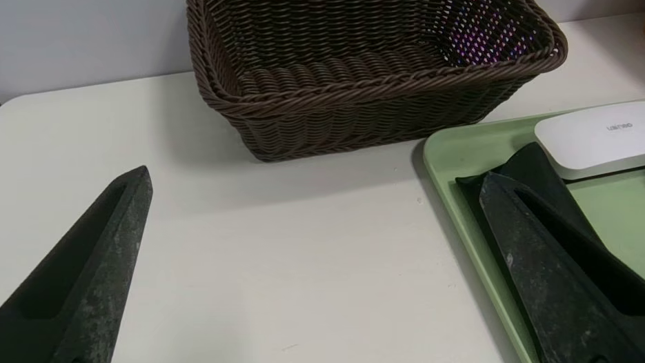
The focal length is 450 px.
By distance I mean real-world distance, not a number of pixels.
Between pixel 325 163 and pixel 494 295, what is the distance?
0.18 m

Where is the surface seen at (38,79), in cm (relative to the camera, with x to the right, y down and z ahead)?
(-31.6, -11.4, 46.9)

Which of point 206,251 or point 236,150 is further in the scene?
point 236,150

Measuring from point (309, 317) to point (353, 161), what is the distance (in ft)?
0.52

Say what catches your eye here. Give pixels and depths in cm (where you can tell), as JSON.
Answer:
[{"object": "pouch", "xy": [530, 166], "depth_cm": 36.5}, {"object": "brown basket", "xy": [371, 77]}]

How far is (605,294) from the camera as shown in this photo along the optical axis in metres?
0.09

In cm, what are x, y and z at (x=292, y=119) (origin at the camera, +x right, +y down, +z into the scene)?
(-2.4, -4.8, 35.1)

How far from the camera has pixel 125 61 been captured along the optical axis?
480 mm

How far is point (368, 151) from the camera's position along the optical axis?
0.43 m

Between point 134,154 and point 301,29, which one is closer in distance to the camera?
point 134,154

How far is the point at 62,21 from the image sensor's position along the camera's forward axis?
0.43 meters

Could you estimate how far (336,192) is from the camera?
0.40 metres

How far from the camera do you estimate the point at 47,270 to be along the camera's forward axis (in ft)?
0.25

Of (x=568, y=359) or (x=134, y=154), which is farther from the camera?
(x=134, y=154)

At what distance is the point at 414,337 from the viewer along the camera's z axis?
0.31 meters

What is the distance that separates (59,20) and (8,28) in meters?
0.05

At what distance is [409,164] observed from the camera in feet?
1.38

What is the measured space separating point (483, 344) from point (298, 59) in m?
0.34
